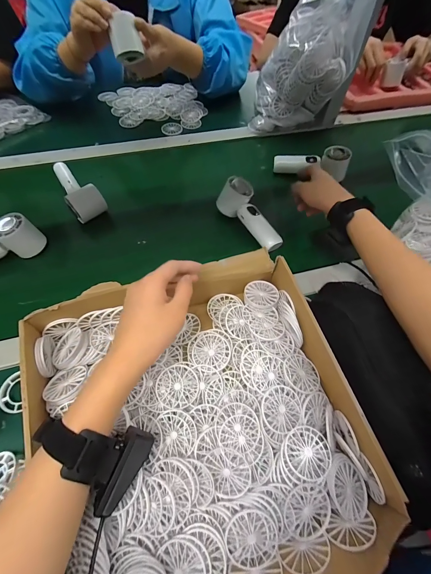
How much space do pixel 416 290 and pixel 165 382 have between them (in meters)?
0.31

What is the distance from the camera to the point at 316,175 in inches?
16.75

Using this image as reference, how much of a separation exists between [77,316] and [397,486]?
0.40 meters

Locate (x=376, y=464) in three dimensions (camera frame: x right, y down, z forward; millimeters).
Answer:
(162, 178, 266)

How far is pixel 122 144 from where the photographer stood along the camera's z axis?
2.009 ft

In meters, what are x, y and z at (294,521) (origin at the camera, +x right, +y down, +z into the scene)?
(0.079, 0.235, 0.264)

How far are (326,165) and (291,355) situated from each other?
1.436 ft

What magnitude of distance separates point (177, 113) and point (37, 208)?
72.3 centimetres

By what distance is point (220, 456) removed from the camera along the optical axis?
284 millimetres

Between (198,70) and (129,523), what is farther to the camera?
(198,70)

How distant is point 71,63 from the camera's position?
0.57 metres

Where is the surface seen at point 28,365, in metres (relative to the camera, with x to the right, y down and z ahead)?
(-0.210, 0.088, 0.298)

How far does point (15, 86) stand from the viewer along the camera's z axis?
64.6 cm

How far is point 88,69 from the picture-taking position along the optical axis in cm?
61.7

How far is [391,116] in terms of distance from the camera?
0.76 meters

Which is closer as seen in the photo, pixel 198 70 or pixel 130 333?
pixel 130 333

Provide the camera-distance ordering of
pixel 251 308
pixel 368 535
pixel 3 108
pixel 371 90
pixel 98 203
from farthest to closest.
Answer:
pixel 371 90, pixel 3 108, pixel 98 203, pixel 251 308, pixel 368 535

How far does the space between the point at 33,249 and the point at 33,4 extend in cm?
62.2

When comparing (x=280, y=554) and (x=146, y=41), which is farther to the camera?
(x=146, y=41)

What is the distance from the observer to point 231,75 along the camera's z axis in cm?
67.2

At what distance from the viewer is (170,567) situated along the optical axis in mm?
248

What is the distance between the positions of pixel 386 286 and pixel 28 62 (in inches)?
32.74

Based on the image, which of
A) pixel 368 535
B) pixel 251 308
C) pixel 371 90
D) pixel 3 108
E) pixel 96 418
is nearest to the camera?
pixel 96 418
